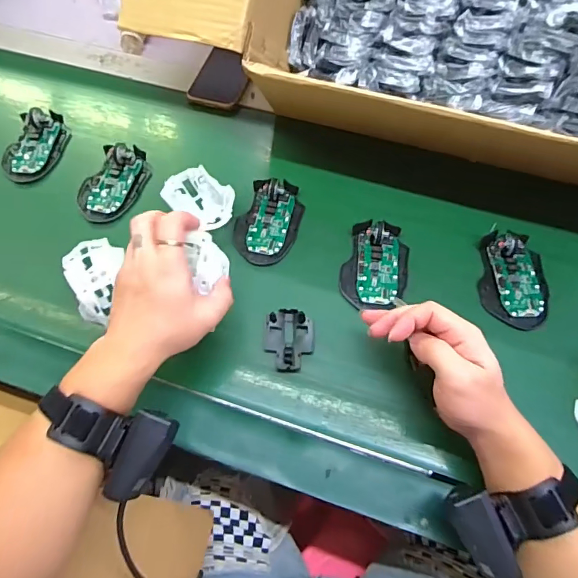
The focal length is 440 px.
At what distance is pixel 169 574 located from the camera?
0.429 metres

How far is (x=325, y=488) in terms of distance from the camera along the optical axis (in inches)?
16.15

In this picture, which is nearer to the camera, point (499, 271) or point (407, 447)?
point (407, 447)

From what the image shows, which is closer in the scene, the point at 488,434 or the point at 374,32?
the point at 488,434

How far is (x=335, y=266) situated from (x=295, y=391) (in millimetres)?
151

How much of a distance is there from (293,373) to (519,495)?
223mm

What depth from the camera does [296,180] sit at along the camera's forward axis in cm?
59.8

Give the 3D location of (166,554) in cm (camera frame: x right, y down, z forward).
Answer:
(-12.1, 26.3, 43.3)

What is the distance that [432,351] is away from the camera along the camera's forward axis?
1.199 feet

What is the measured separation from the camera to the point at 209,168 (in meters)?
0.578

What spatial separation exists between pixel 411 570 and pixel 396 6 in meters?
0.671

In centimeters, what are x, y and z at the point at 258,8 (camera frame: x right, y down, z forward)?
(-3.2, -28.7, 44.7)

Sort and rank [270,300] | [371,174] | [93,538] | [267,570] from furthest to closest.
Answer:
[371,174] > [267,570] > [270,300] > [93,538]

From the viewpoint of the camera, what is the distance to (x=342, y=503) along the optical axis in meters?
0.406

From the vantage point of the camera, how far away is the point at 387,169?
0.600 meters

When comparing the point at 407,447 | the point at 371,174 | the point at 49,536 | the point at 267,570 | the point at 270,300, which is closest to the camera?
the point at 49,536

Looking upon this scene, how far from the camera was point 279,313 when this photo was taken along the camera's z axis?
47.9 centimetres

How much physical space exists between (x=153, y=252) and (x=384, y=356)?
254 mm

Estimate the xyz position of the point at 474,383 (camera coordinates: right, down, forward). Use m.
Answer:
(0.146, 0.075, 0.346)

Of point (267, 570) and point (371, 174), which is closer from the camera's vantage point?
point (267, 570)

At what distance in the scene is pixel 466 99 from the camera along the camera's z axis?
53.7 cm

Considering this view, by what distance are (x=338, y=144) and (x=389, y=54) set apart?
0.123 meters

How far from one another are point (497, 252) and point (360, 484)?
0.969ft
